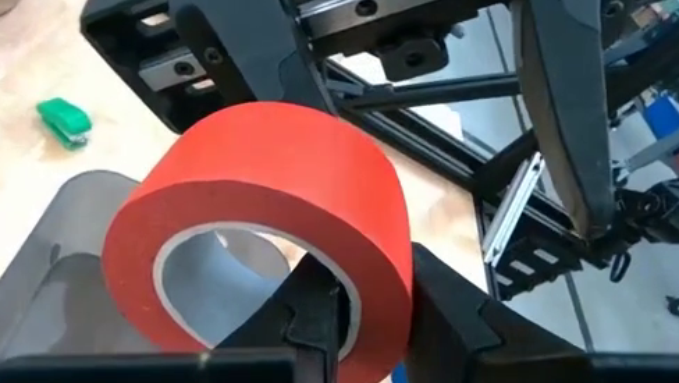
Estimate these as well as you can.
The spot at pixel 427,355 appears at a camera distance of 7.8 centimeters.
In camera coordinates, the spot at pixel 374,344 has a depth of 8.9 centimeters.
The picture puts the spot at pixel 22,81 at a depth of 29.2 centimeters.
